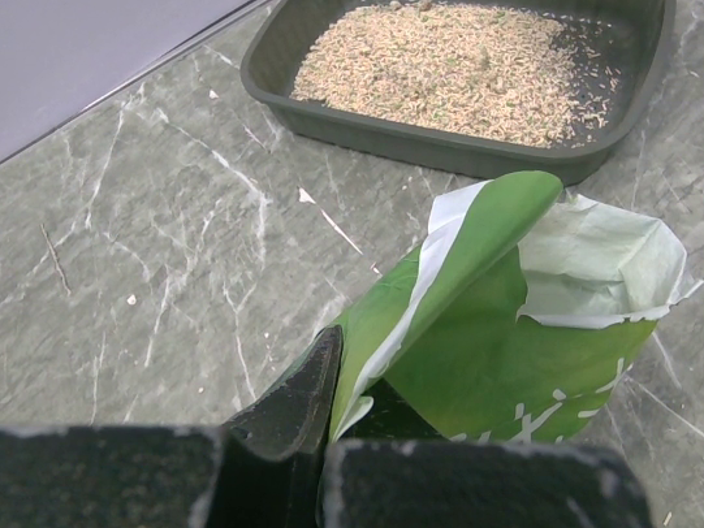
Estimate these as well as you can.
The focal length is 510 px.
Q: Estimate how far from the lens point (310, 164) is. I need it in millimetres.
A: 488 mm
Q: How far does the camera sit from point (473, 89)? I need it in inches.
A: 18.9 in
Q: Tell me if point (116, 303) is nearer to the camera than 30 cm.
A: No
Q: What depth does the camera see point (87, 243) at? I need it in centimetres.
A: 49.6 cm
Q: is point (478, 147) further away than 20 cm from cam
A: Yes
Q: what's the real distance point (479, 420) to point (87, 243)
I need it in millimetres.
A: 452 mm
